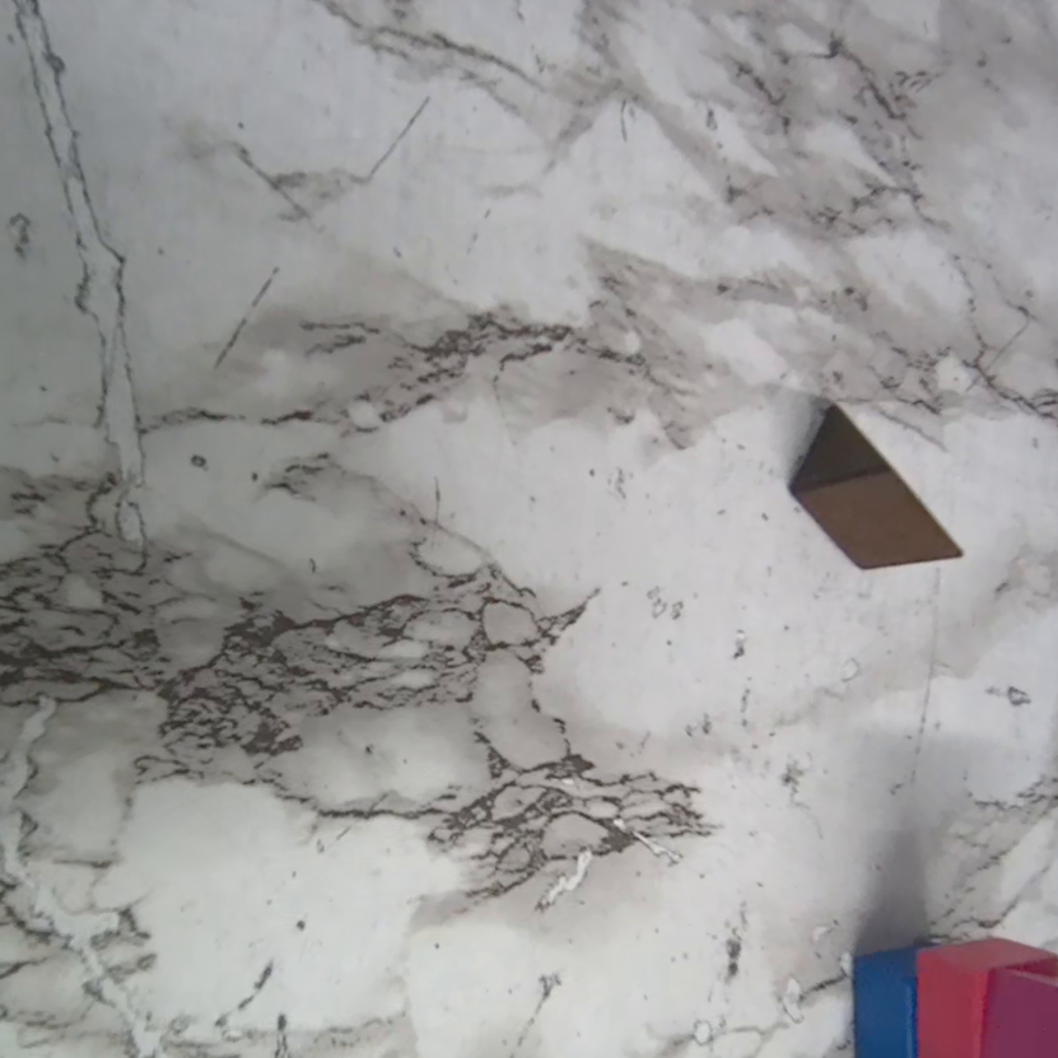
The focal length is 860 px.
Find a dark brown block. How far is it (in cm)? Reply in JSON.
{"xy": [856, 497], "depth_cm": 19.4}
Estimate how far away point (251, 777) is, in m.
0.153
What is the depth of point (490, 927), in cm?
17.1
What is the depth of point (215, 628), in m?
0.152
